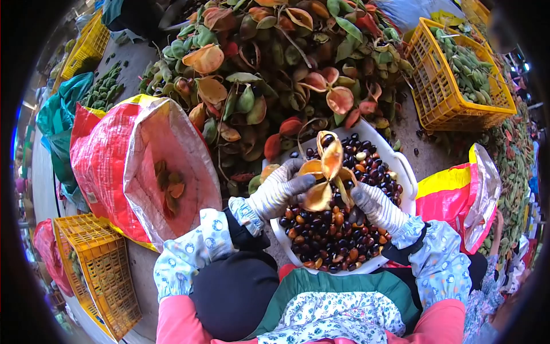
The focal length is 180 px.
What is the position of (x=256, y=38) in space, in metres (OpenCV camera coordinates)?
(-0.070, -0.350, 0.358)

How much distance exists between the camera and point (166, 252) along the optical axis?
22.1cm

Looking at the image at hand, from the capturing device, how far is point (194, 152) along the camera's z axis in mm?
401

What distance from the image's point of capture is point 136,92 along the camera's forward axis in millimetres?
536

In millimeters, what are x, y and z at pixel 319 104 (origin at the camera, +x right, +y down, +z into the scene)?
(113, -211, 513)

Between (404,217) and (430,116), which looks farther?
(430,116)

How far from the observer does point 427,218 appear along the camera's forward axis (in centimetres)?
37.5

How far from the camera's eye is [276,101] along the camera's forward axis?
19.63 inches

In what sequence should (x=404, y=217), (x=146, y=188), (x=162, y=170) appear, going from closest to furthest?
(x=404, y=217) < (x=146, y=188) < (x=162, y=170)

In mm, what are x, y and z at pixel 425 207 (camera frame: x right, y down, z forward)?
(436, 105, 405)

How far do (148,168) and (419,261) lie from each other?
642mm

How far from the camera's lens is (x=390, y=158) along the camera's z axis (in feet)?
1.53

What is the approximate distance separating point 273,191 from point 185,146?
27.0 centimetres

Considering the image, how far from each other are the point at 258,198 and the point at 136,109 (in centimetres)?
50.0

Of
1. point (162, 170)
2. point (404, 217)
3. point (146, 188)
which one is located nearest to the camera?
point (404, 217)

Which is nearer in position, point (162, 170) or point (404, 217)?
point (404, 217)

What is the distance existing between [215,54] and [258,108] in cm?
17.3

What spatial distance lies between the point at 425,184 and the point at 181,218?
874 mm

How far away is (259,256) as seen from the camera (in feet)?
1.01

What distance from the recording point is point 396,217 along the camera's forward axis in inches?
9.97

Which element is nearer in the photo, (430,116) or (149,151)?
(149,151)

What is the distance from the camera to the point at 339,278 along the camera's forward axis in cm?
32.1

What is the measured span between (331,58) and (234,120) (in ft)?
1.10
